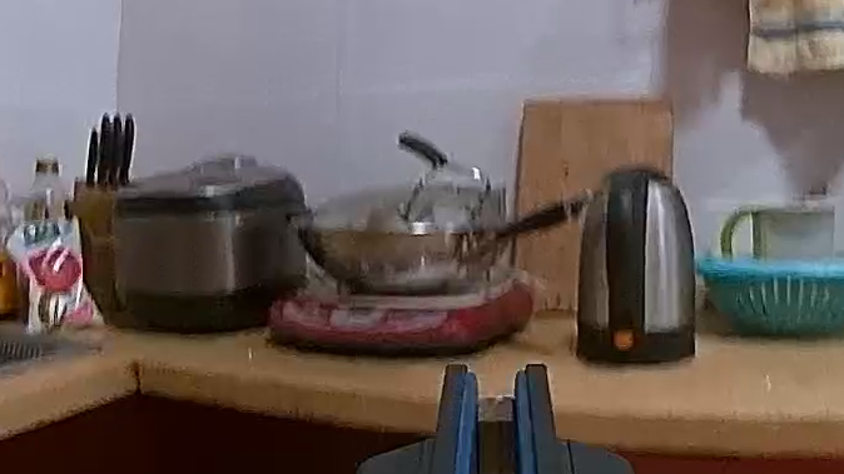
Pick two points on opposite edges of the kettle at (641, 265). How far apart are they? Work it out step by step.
Actual span: about 13.6 cm
Edge pixels: (580, 265), (694, 265)
Apparent span = 694 - 580 = 114 px
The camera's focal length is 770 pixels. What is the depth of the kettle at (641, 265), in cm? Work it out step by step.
Depth = focal length * actual span / apparent span = 770 * 13.6 / 114 = 91.9 cm
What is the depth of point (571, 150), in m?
1.274
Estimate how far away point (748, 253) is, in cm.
104.6
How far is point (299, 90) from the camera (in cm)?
145.2
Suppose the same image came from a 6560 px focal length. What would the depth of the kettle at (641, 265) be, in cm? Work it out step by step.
Depth = focal length * actual span / apparent span = 6560 * 13.6 / 114 = 782.6 cm
